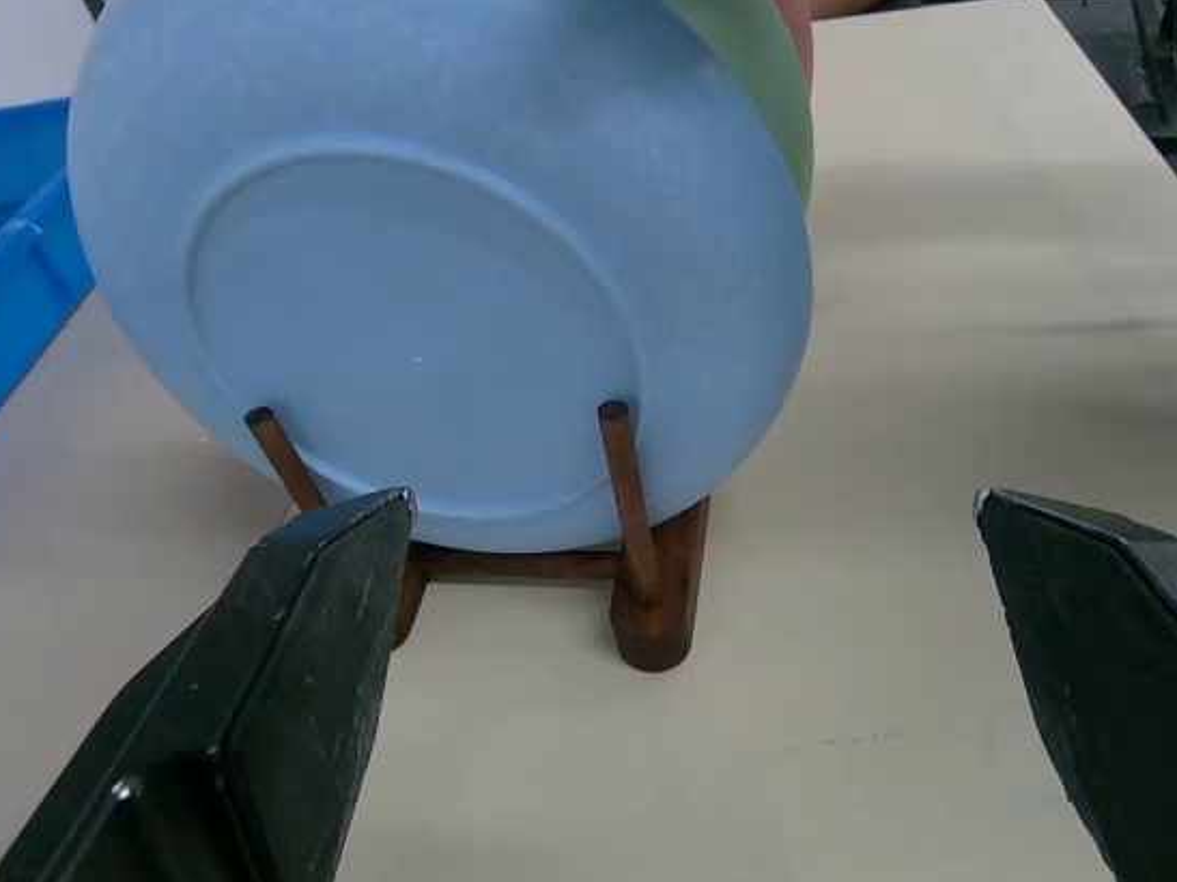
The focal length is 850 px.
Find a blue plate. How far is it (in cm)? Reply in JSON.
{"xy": [429, 207], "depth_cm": 17.9}
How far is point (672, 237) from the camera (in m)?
0.180
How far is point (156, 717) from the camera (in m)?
0.061
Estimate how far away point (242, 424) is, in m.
0.242
